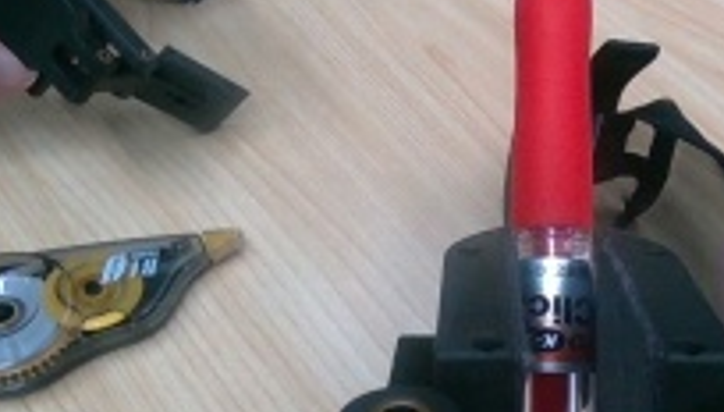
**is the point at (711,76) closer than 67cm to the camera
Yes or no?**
Yes

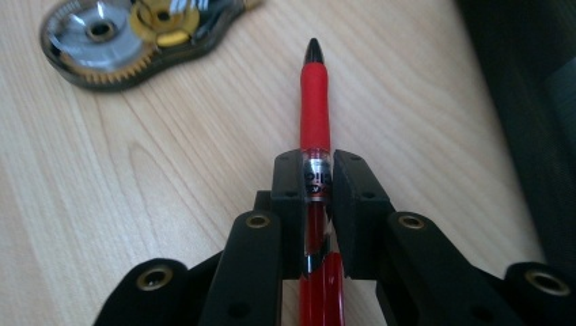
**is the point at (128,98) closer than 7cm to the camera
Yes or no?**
No

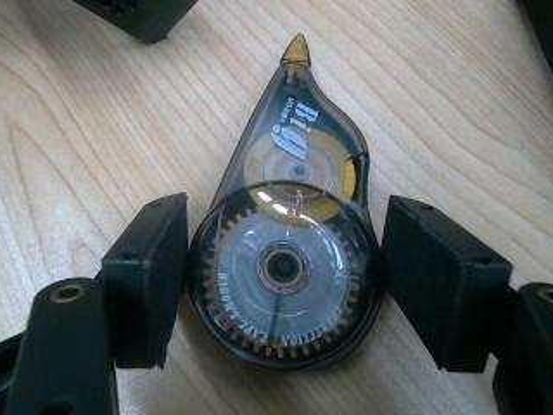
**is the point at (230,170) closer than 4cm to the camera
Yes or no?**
No

